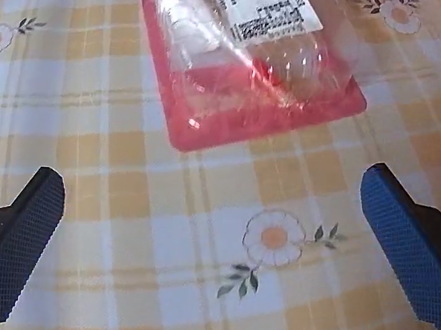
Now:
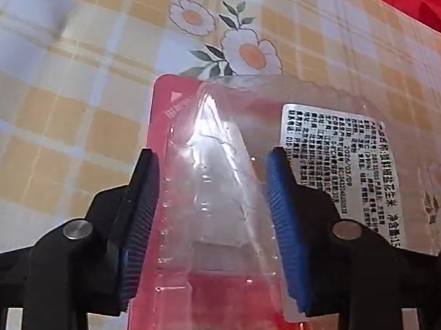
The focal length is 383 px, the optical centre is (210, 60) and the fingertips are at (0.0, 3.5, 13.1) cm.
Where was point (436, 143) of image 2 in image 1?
out of view
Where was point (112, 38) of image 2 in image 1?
out of view
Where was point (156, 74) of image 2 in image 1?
out of view
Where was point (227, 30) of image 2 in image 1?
out of view
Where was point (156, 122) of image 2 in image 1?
[145, 0]
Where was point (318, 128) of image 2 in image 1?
out of view
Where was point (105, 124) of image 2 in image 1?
[117, 10]
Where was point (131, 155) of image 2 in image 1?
[136, 19]
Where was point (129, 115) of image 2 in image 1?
[129, 2]
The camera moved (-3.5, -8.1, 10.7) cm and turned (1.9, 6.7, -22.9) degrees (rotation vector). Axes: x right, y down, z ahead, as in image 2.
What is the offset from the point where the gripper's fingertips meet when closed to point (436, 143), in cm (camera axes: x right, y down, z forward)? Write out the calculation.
Match in image 1: out of view, so can't triangulate
Depth: about 24.3 cm
Right of the camera: about 16.8 cm
Down from the camera: about 6.2 cm
Offset = (right, down, depth) - fingertips = (16.8, 6.2, 24.3) - (0.0, 3.5, 13.1) = (16.8, 2.7, 11.2) cm
If I closed now, would that point be between the fingertips? no
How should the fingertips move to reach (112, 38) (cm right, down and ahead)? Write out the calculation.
Match in image 1: out of view, so can't triangulate
Depth: about 17.5 cm
Right of the camera = (x - centre x) * depth / focal length = (112 - 210) * 17.5 / 383 = -4.5 cm
Down from the camera = (y - centre y) * depth / focal length = (38 - 60) * 17.5 / 383 = -1.0 cm
Offset = (right, down, depth) - fingertips = (-4.5, -1.0, 17.5) - (0.0, 3.5, 13.1) = (-4.5, -4.5, 4.4) cm
If I closed now, would that point be between the fingertips? no
